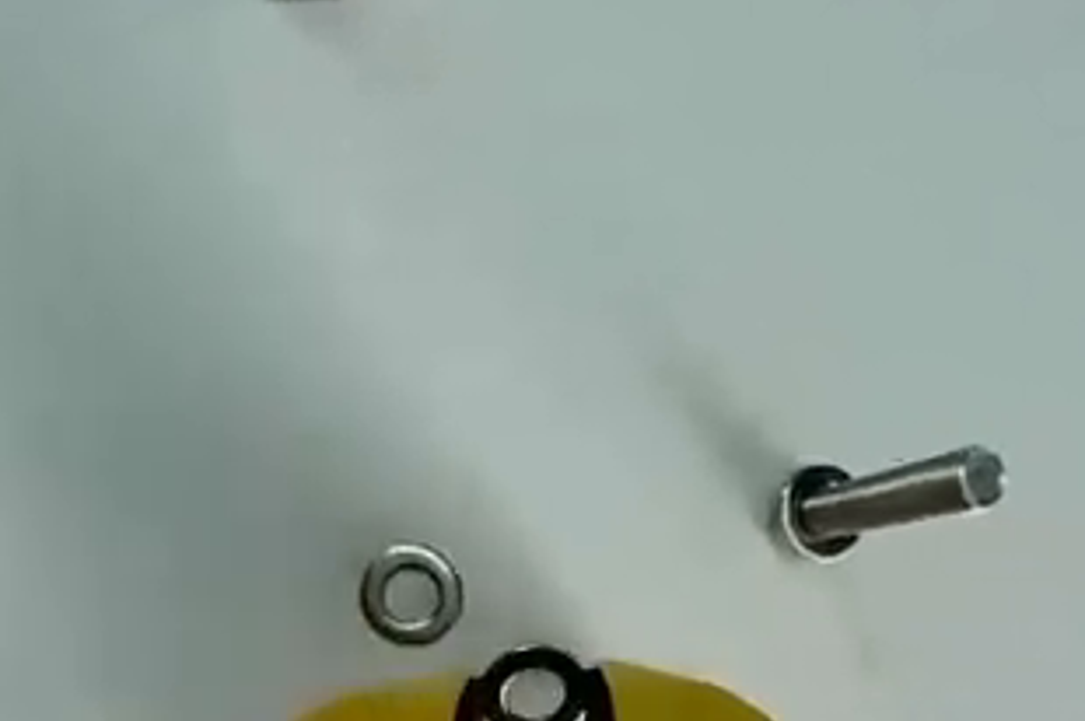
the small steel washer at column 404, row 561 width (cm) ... 2
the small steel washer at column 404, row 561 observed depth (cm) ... 14
